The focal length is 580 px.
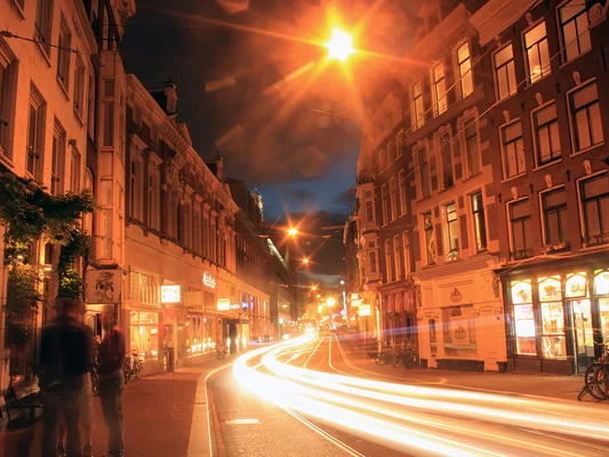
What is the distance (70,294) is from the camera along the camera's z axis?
515 inches

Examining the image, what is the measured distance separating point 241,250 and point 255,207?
15.4 metres

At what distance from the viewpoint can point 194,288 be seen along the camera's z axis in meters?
34.5

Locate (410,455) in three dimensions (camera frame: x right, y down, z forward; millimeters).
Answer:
(1373, 2932, 7561)

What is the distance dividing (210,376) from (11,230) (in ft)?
51.7

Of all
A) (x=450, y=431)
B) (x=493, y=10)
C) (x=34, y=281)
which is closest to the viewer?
(x=450, y=431)

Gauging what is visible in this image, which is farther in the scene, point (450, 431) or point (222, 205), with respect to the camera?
point (222, 205)

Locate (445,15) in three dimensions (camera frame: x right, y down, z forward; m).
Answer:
(6.32, -9.58, 26.33)

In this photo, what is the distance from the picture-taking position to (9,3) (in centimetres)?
1051

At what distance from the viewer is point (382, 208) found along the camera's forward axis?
35313mm

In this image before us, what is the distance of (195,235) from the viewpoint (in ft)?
116

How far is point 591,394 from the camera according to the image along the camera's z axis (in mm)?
13059

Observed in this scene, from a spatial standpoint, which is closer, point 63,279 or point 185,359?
point 63,279

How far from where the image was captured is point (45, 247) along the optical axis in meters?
13.1

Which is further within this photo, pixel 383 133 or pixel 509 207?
pixel 383 133

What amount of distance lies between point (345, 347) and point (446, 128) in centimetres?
2881

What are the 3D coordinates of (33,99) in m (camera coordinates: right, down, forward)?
(-5.83, -2.77, 12.48)

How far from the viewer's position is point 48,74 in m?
13.2

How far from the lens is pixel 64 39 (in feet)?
50.4

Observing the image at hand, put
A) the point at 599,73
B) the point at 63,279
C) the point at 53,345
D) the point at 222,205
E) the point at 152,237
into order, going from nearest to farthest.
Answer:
the point at 53,345 < the point at 63,279 < the point at 599,73 < the point at 152,237 < the point at 222,205

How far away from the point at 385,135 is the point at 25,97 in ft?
80.2

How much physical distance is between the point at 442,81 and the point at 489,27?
3.74 metres

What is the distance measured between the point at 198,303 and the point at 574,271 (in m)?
19.7
